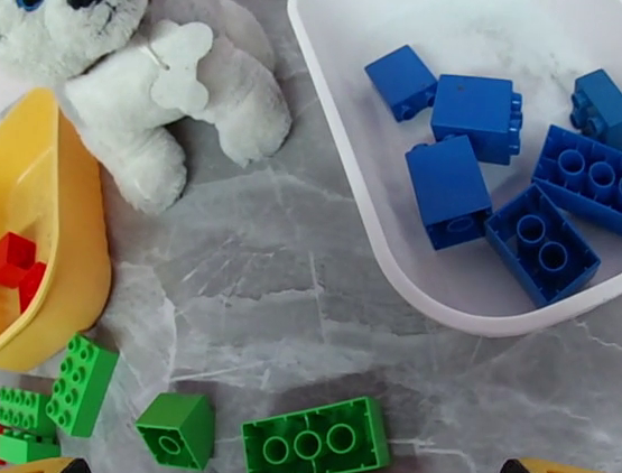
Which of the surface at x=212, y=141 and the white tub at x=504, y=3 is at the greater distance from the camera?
The surface at x=212, y=141, it's more distant.

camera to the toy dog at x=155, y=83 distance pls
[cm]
23.8 cm or so.

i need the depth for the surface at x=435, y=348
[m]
Approximately 0.209 m.

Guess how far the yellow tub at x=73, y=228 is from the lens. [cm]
It's about 27.5 cm away.

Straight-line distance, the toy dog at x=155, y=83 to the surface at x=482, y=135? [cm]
About 17.1 cm, straight-line.

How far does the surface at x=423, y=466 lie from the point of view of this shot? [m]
That's 0.189 m.

